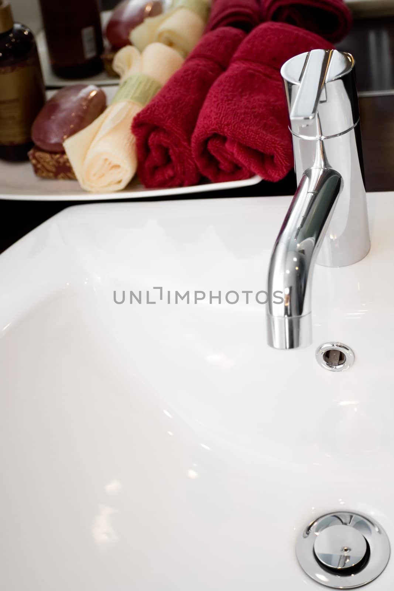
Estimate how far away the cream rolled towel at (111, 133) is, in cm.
66.1
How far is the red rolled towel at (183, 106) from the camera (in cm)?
63.9
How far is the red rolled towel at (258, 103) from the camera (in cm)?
61.1
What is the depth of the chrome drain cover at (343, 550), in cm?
45.9
